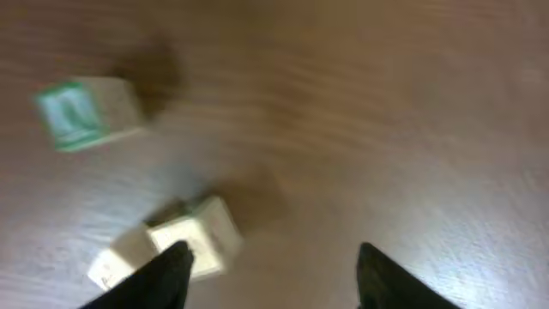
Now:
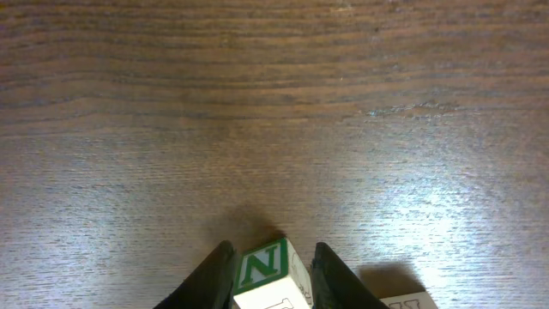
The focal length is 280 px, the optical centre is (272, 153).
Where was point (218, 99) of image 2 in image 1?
[375, 129]
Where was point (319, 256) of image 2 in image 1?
on the gripper
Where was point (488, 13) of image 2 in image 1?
out of view
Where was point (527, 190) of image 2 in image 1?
out of view
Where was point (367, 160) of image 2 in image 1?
[507, 220]
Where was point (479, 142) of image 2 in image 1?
out of view
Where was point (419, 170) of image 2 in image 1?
out of view
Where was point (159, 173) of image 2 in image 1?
[296, 184]
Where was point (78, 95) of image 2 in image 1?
[248, 100]
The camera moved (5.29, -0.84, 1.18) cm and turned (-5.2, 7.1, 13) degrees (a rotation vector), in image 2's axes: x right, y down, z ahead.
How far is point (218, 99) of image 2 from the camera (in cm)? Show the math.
Same point in image 1: (375, 129)
Lens distortion: small
With the camera's turn undone = (375, 129) rotated by (5.2, -7.1, -13) degrees = (328, 86)
Shift in x = 328 − 218 = 110 px
Pixels from centre = 328 − 272 = 56 px
Depth = (focal length × move right − pixels from centre × move ahead) / shift = (280 × 5.29 − 56 × 1.18) / 110 = (1481.2 − 66.08) / 110 = 1415.12 / 110 = 12.9 cm
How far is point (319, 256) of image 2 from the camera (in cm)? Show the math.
Same point in image 1: it moves with the camera, so can't triangulate
Depth ≈ 8.3 cm
